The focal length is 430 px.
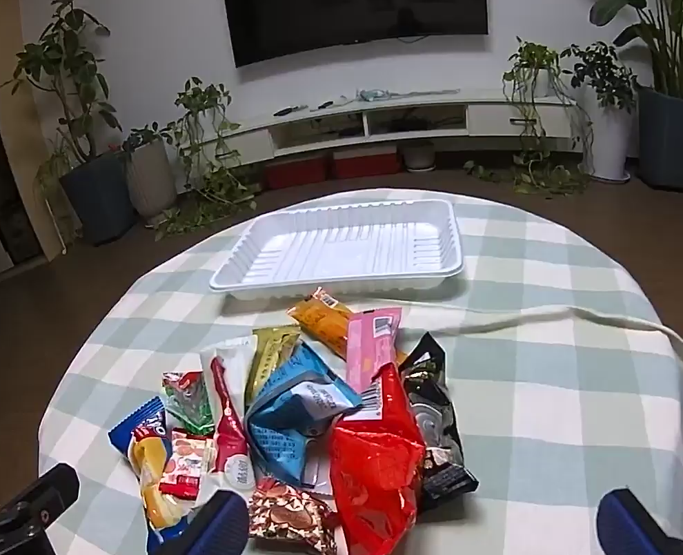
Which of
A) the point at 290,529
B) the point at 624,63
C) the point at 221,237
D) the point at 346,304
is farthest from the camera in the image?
the point at 624,63

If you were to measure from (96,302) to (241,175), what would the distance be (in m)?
0.962

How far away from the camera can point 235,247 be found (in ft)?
1.750

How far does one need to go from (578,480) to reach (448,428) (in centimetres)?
9.6

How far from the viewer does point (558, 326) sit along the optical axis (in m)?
0.340

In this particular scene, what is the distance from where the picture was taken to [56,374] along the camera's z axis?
4.425 ft

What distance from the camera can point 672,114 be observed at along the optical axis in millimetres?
1462

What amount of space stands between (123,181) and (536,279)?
7.997 ft

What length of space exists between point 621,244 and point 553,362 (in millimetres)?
1347

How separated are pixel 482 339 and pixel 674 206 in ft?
6.383

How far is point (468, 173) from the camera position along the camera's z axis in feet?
6.693

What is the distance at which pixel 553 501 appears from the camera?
207 millimetres

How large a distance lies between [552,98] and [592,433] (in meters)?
1.986

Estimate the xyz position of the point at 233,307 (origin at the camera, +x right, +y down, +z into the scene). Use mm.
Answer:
(-123, 30, 470)

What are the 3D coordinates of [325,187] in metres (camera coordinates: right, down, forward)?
(-0.093, -0.463, 2.149)

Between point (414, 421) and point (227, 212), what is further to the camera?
point (227, 212)

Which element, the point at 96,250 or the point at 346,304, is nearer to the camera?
the point at 346,304

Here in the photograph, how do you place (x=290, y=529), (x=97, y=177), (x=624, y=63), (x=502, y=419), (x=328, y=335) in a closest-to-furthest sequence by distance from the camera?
(x=290, y=529)
(x=502, y=419)
(x=328, y=335)
(x=624, y=63)
(x=97, y=177)

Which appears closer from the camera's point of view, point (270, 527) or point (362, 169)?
point (270, 527)

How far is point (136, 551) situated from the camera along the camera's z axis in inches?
9.14

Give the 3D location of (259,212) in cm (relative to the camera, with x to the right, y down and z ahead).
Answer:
(-40.2, -32.6, 204.1)

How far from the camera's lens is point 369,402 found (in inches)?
9.97

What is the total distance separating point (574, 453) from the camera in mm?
231
